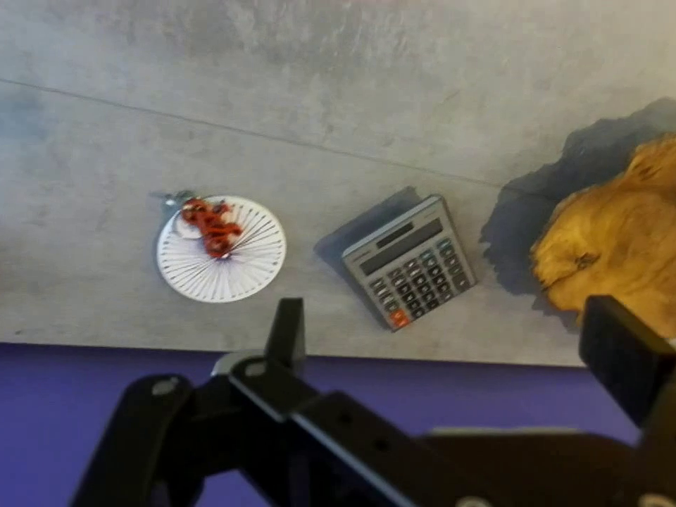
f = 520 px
<question>Say the depth of the calculator at pixel (412,265). Answer in a sentence.</question>
<answer>The range from the camera to the calculator at pixel (412,265) is 484 millimeters.</answer>
<question>Tell me the distance from the camera to the white disc at pixel (243,272). Answer in a sentence.</question>
<answer>From the lens, the white disc at pixel (243,272) is about 449 millimeters away.</answer>
<question>depth of the surface at (501,185)
Answer in a sentence.</question>
<answer>The surface at (501,185) has a depth from the camera of 480 millimeters.</answer>
<question>Tell me the distance from the camera to the surface at (653,171). Answer in a sentence.</question>
<answer>Measured from the camera, the surface at (653,171) is 480 millimeters away.</answer>
<question>What is the distance between the camera and the surface at (546,208)? Answer in a sentence.</question>
<answer>The surface at (546,208) has a depth from the camera of 511 millimeters.</answer>
